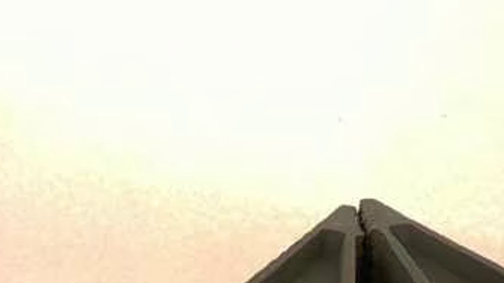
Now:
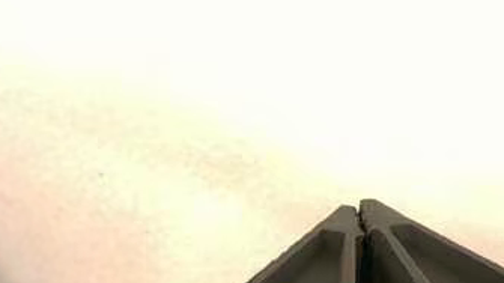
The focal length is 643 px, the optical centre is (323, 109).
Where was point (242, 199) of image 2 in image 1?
[55, 82]
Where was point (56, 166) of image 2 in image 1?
out of view
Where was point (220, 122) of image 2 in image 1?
[31, 26]
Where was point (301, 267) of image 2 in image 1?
on the gripper
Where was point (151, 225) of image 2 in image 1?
out of view
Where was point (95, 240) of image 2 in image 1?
out of view
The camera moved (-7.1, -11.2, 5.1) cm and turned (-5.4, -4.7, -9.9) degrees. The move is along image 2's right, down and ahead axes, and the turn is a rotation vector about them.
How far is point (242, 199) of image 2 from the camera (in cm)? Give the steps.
Match in image 1: (55, 82)
Lens distortion: small
With the camera's turn undone = (55, 82) rotated by (5.4, 4.7, 9.9) degrees = (126, -18)
Shift in y = -18 - 199 = -217 px
Pixels from centre = -18 - 109 = -127 px
Depth = (focal length * move down - pixels from centre * move ahead) / shift = (643 * (-11.2) - (-127) * 5.1) / (-217) = (-7201.6 - (-647.7)) / (-217) = -6553.9 / (-217) = 30.2 cm
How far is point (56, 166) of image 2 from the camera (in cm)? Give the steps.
Match in image 1: out of view, so can't triangulate
Depth ~ 30.8 cm
